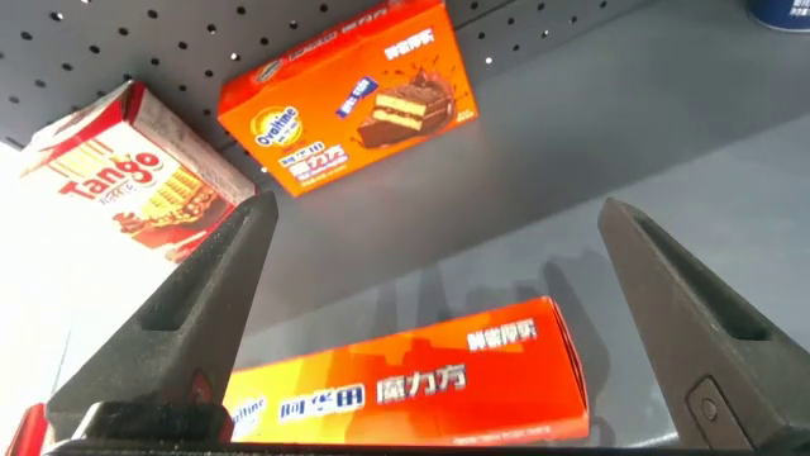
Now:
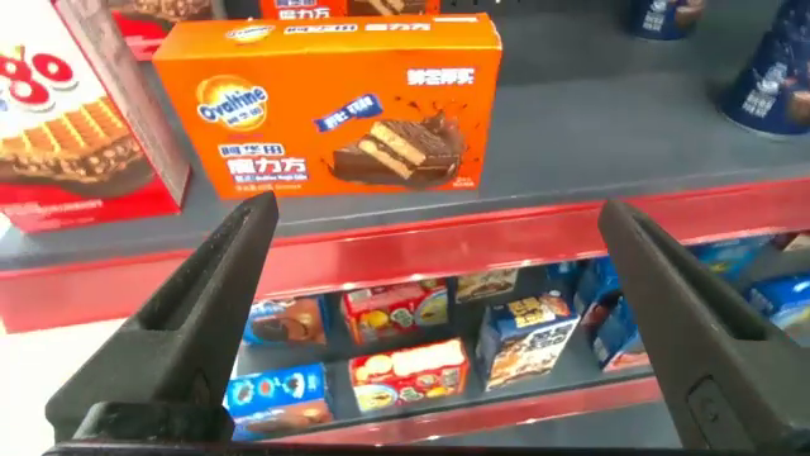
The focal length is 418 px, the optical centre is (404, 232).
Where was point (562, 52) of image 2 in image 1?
[655, 105]
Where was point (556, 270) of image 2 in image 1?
hidden
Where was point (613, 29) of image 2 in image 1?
[726, 27]
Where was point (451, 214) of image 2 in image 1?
out of view
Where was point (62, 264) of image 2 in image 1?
out of view
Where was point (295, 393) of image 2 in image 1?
out of view
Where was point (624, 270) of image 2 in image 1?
on the gripper
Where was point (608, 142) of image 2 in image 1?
[767, 292]
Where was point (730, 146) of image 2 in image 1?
out of view
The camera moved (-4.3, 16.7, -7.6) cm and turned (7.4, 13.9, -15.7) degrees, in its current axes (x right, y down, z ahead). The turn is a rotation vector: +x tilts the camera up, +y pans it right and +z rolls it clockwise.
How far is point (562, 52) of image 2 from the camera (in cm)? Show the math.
In image 1: (655, 105)
Lens distortion: small
With the camera's turn undone = (655, 105) rotated by (-7.4, -13.9, 15.7) degrees = (544, 222)
Shift in y = 222 − 52 = 170 px
Pixels from centre = 222 − 232 = -10 px
Depth = (focal length × move down − pixels from centre × move ahead) ÷ shift = (418 × 16.7 − (-10) × (-7.6)) ÷ 170 = (6980.6 − 76) ÷ 170 = 6904.6 ÷ 170 = 40.6 cm
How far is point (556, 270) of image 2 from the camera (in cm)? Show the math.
In image 1: hidden, so can't triangulate
Estimated depth ≈ 63.6 cm
